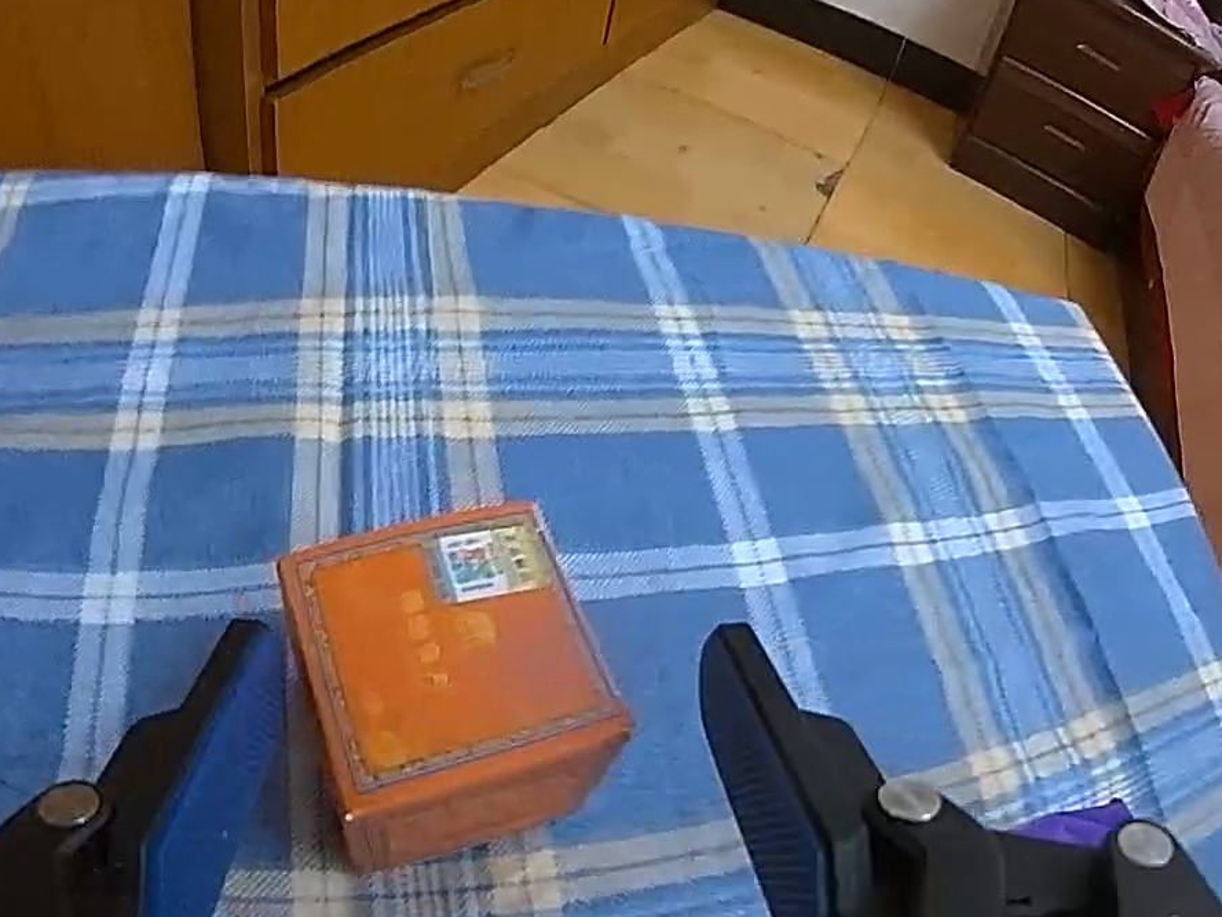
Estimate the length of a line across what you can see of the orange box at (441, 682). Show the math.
Physical span ~ 4.2 cm
Edges: (317, 718), (593, 640)
Span in pixels = sqrt((593 - 317)**2 + (718 - 640)**2) = 287 px
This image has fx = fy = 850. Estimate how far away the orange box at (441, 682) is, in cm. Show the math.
Distance = focal length * physical span / span in pixels = 850 * 4.2 / 287 = 12.4 cm
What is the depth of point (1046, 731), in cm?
17.1
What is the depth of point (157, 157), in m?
0.724
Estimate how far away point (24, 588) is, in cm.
16.5
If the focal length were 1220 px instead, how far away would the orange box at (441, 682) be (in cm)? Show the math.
Distance = focal length * physical span / span in pixels = 1220 * 4.2 / 287 = 17.9 cm
